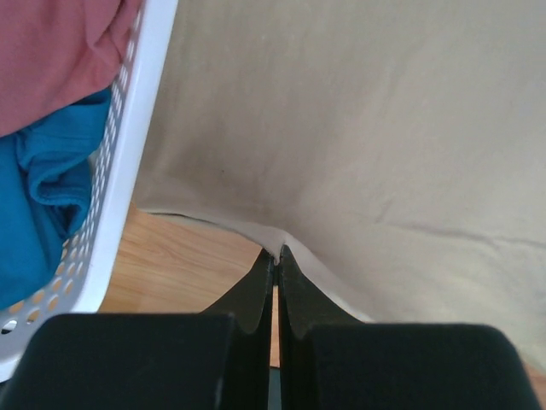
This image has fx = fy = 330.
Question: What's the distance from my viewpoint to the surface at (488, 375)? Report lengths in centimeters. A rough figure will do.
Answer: 3

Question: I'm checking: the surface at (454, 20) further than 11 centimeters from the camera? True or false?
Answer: True.

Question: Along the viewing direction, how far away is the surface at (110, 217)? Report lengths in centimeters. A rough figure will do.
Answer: 13

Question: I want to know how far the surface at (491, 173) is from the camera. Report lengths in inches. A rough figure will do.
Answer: 12

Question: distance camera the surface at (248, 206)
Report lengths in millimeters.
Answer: 253

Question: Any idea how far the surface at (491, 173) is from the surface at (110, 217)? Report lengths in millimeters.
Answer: 328

